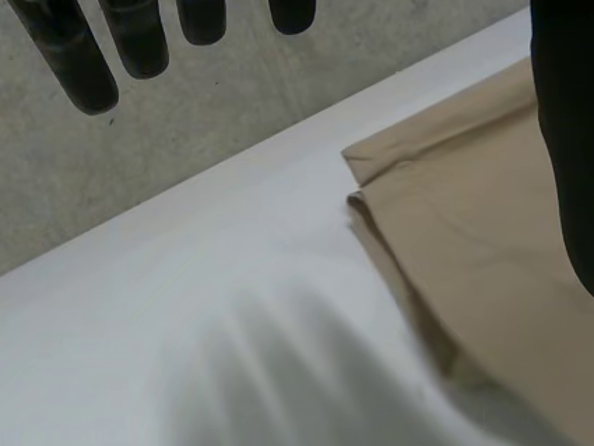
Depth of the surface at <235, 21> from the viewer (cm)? about 65.2 centimetres
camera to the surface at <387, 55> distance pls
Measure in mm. about 726 millimetres
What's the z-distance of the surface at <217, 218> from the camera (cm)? about 49.2 centimetres
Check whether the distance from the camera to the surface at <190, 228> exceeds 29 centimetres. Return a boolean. true
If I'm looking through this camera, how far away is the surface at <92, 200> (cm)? about 65.0 centimetres
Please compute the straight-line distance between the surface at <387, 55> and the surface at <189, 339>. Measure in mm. about 537 millimetres
